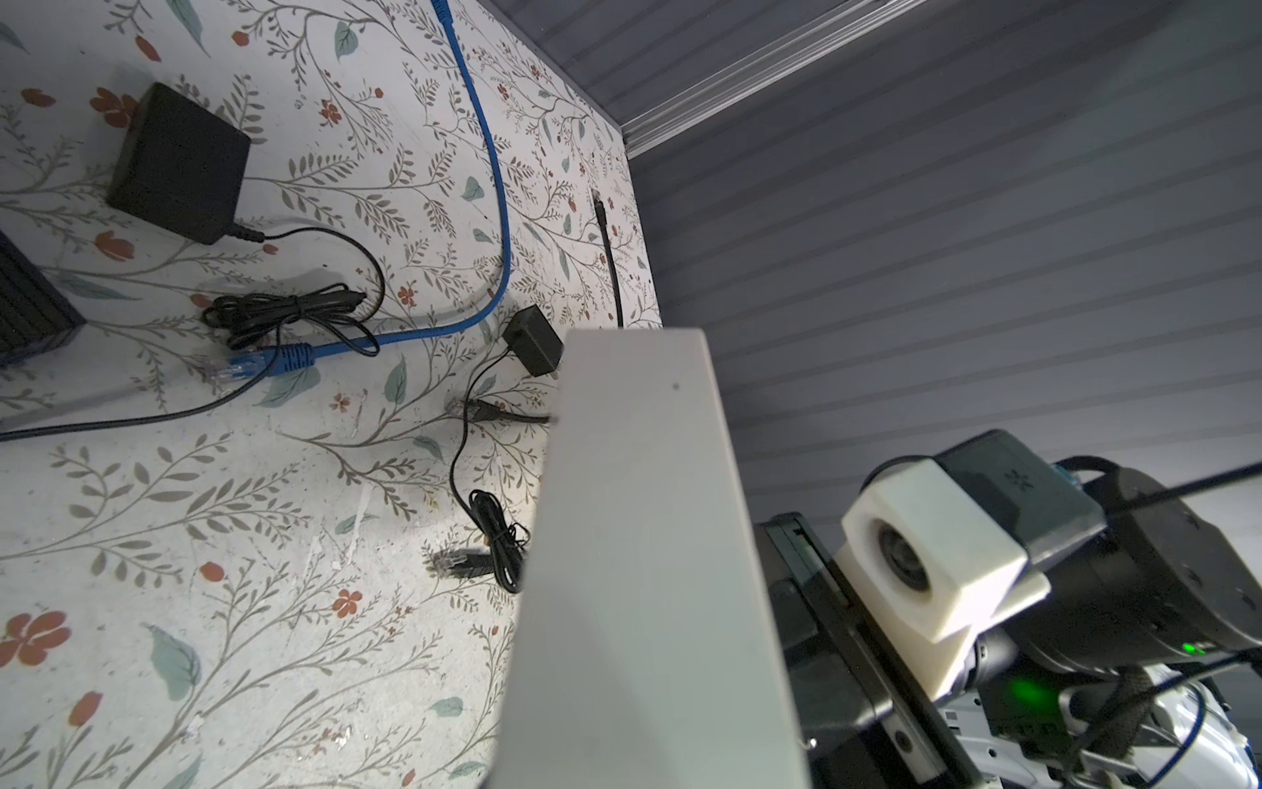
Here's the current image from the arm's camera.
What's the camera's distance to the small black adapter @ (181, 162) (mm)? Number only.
190
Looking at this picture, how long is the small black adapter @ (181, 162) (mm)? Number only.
54
